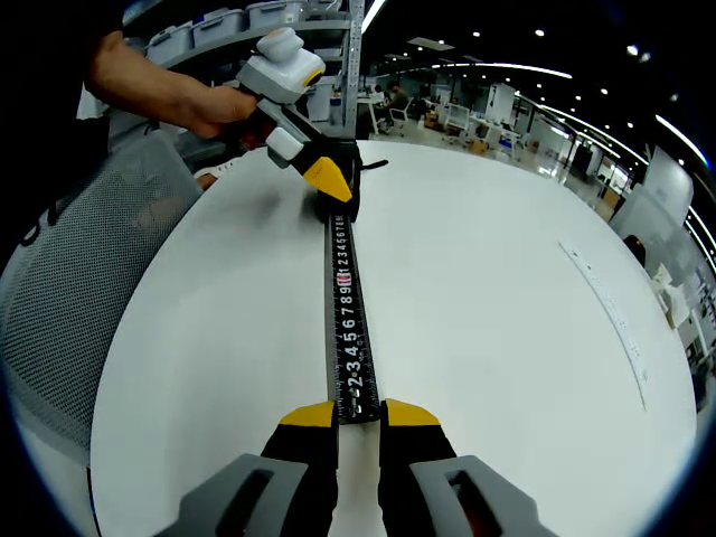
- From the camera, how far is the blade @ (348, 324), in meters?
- around 0.150 meters
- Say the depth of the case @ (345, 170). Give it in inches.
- around 8.6 inches
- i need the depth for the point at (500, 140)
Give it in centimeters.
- around 344.6 centimeters
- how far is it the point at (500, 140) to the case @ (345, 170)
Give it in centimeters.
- around 505.5 centimeters
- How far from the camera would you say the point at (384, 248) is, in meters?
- around 0.229 meters
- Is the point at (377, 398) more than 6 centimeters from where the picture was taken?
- yep
